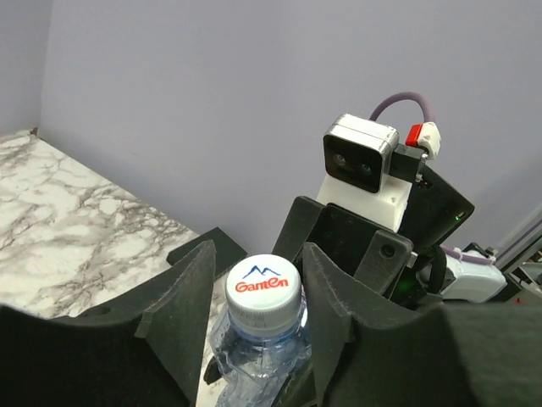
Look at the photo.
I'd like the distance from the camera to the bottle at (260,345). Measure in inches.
~5.7 in

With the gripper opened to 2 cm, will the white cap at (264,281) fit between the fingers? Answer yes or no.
No

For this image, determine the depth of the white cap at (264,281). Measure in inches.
~5.5 in

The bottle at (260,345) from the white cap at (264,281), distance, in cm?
~3.0 cm

